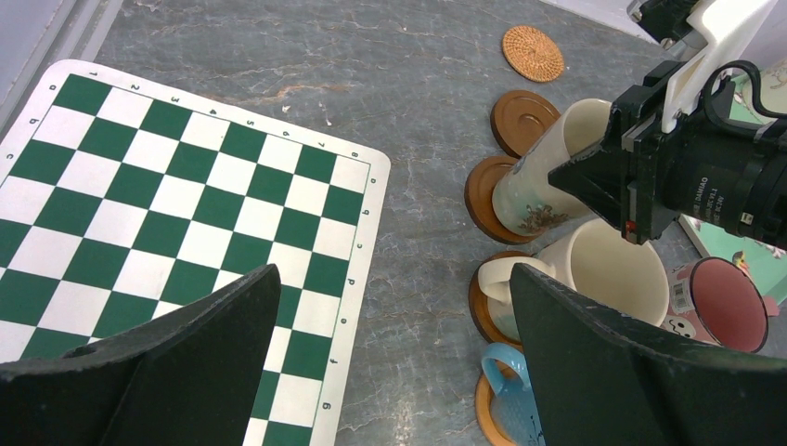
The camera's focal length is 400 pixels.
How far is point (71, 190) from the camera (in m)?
0.34
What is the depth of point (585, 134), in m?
0.37
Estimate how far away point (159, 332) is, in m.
0.09
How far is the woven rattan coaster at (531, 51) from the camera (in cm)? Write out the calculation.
True size ≈ 9.6 cm
Opposite edges: (508, 30), (556, 77)
Size in pixels = √((556 − 508)² + (77 − 30)²) = 67 px
Depth = focal length × true size / size in pixels = 400 × 9.6 / 67 = 57.3 cm
